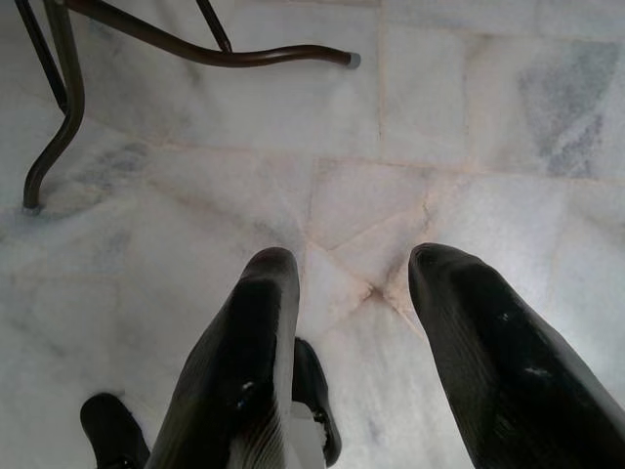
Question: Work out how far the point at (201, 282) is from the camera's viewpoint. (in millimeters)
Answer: Roughly 638 mm

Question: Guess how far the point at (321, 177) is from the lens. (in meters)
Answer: Roughly 0.658 m

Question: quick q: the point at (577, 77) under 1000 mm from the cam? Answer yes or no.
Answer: Yes

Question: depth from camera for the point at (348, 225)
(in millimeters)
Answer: Roughly 650 mm

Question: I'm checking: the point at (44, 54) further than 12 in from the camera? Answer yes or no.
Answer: Yes

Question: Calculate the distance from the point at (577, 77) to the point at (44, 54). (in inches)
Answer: Roughly 36.5 in

